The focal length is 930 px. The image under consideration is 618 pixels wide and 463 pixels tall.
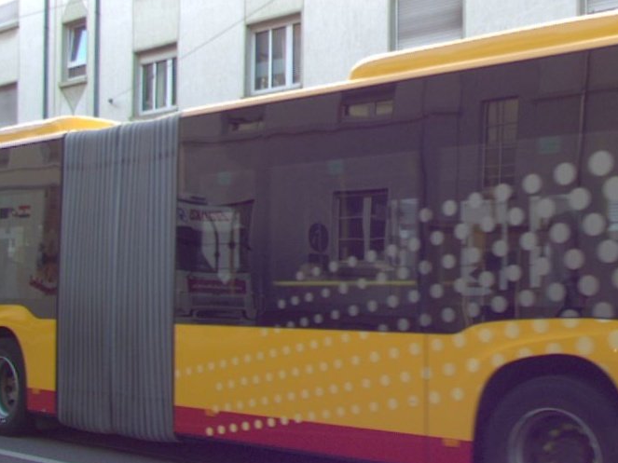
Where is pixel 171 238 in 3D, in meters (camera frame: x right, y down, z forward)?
(-1.10, 0.06, 7.63)

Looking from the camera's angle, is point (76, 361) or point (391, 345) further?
point (76, 361)

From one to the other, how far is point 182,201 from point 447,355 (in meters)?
2.80

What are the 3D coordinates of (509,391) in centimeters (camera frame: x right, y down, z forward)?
(117, 91, 532)

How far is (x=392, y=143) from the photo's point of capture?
6133 mm

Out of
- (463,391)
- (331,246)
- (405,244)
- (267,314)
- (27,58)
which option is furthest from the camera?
(27,58)

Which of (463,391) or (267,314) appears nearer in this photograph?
(463,391)

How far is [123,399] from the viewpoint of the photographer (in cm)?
786

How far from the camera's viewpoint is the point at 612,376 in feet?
16.2

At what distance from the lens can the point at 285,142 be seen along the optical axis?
21.5 ft

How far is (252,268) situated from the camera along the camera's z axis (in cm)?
694

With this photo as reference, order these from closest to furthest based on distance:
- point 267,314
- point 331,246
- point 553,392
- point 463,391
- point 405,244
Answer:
1. point 553,392
2. point 463,391
3. point 267,314
4. point 405,244
5. point 331,246

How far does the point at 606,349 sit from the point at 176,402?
3643 millimetres

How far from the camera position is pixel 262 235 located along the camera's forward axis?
274 inches

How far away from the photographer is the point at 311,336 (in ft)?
21.1

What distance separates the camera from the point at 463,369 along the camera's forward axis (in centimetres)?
557

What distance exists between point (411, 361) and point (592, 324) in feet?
4.11

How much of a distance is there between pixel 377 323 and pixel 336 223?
11.7 feet

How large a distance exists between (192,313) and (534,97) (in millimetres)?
3235

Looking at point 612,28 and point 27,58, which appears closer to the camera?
point 612,28

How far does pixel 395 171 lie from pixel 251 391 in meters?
2.59

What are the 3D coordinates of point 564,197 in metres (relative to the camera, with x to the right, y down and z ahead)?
(1.46, -0.19, 5.20)

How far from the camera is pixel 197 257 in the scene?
24.0 ft
